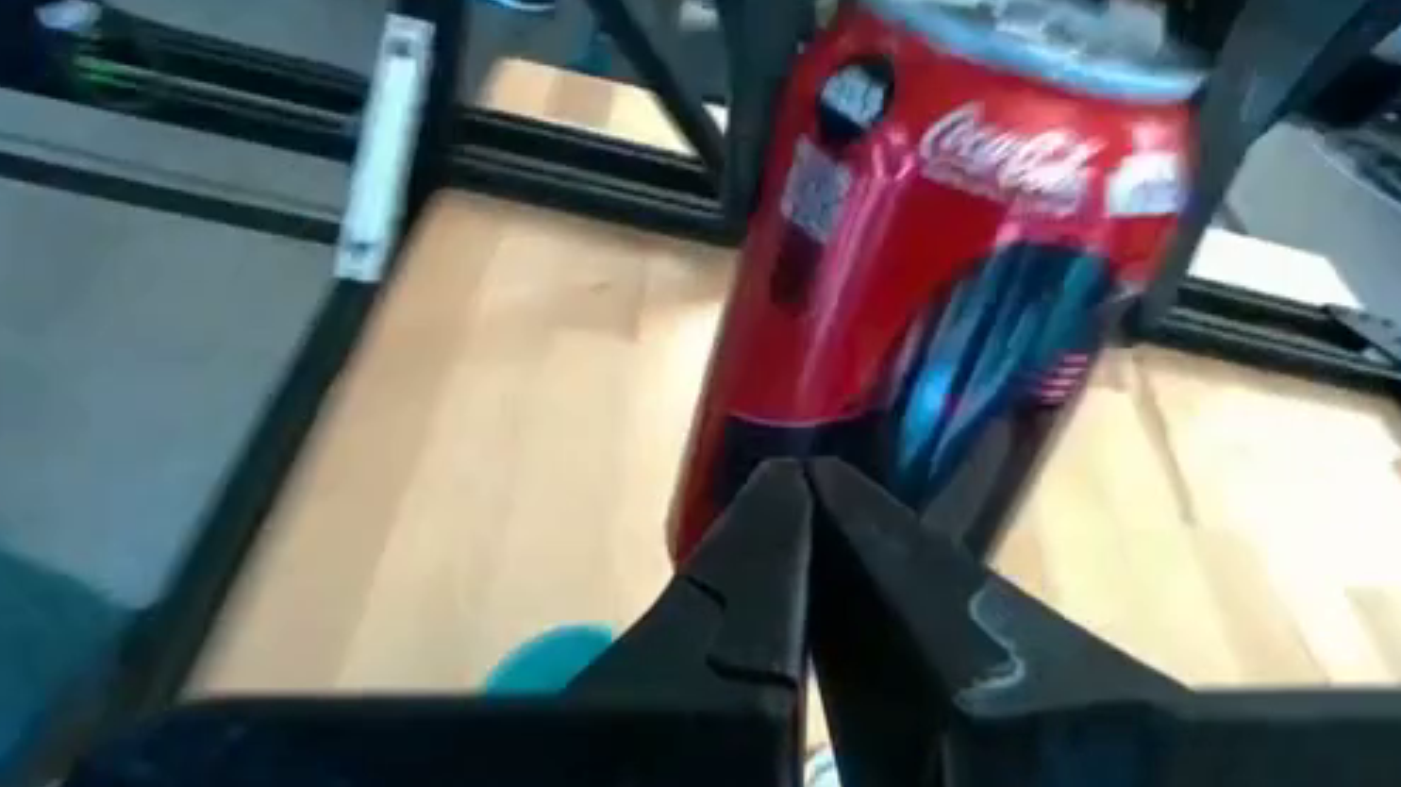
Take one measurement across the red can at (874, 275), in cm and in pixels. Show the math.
Physical size ≈ 5.7 cm
Edge pixels: (746, 242), (1099, 333)
Size in pixels = √((1099 - 746)² + (333 - 242)²) = 365 px
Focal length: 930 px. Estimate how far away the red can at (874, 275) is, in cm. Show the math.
Distance = focal length · physical size / size in pixels = 930 · 5.7 / 365 = 14.5 cm
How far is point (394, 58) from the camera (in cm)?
51.8
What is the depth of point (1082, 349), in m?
0.143
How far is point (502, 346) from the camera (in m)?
0.504
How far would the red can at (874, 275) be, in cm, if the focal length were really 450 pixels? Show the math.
Distance = focal length · physical size / size in pixels = 450 · 5.7 / 365 = 7.0 cm
